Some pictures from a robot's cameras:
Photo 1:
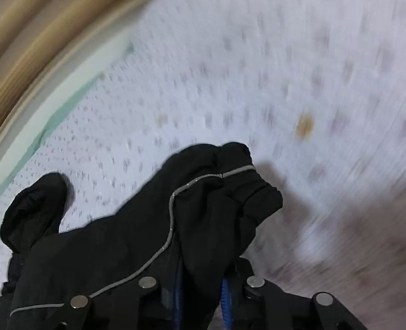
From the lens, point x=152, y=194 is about 0.162 meters away.
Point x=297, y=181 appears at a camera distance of 0.164 meters.
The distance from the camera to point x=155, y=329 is 0.064 meters.
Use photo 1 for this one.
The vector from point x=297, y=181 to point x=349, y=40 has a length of 0.116 meters.
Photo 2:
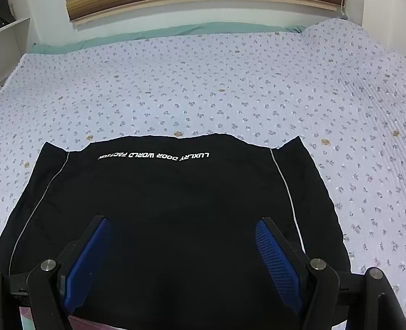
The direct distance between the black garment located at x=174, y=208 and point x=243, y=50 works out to 0.721 meters.
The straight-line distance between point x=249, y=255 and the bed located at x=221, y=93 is 0.489 meters.
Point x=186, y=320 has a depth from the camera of 0.201 meters.
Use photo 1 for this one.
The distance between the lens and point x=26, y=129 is 0.716 meters.
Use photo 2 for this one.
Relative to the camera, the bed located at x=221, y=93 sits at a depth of 0.625 meters.
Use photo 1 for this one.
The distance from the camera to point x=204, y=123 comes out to 0.276 meters.
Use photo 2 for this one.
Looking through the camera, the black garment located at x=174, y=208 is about 0.310 meters away.
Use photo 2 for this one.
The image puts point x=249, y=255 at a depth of 0.254 meters.
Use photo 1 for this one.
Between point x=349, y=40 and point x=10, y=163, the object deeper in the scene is point x=10, y=163.
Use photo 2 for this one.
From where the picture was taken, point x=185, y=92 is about 0.639 meters away.
